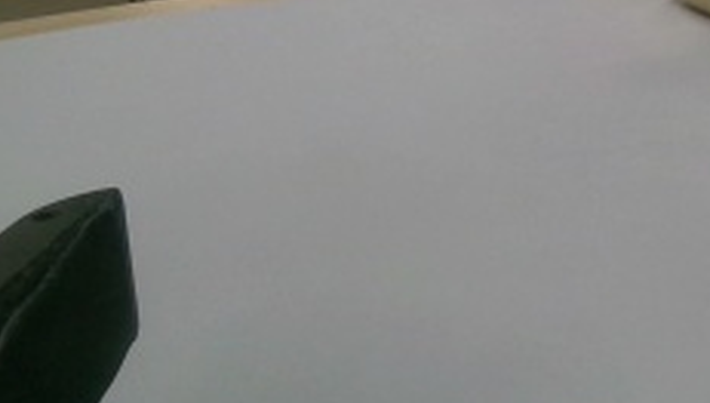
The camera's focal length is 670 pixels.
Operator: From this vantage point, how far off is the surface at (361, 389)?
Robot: About 206 mm.
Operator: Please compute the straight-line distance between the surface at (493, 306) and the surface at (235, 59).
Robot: About 224 mm.
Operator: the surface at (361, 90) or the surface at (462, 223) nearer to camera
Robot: The surface at (462, 223).
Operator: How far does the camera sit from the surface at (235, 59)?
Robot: About 383 mm.
